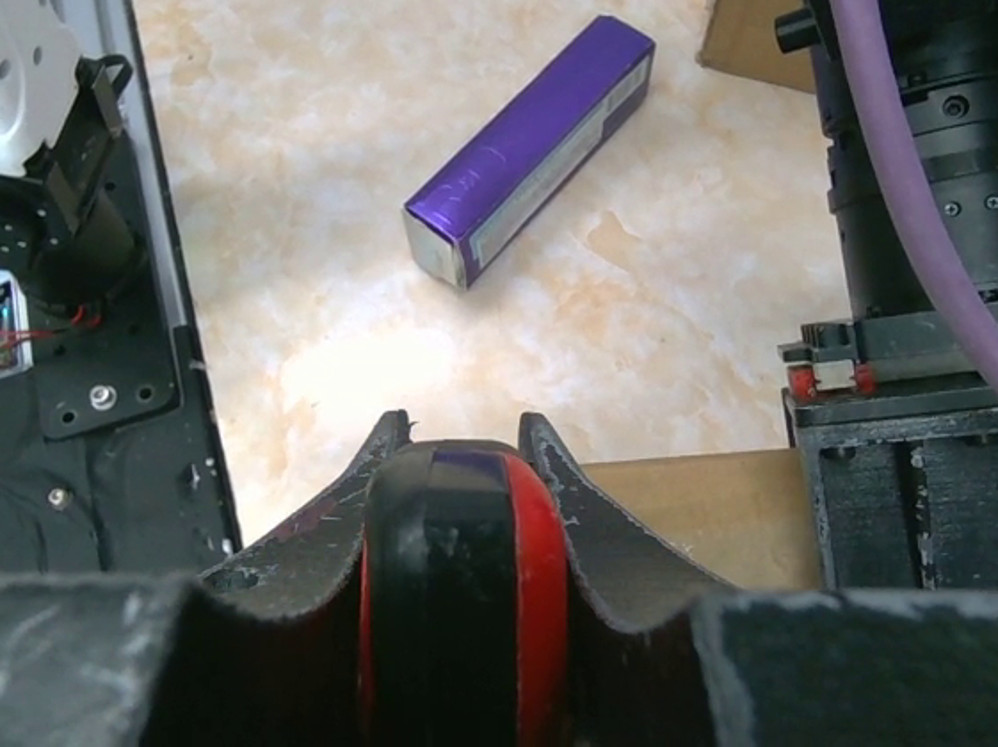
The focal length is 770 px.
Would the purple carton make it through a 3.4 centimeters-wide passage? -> No
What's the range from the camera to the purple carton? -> 42.1 centimeters
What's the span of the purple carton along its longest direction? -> 19.3 centimeters
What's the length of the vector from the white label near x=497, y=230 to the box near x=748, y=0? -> 20.9 centimeters
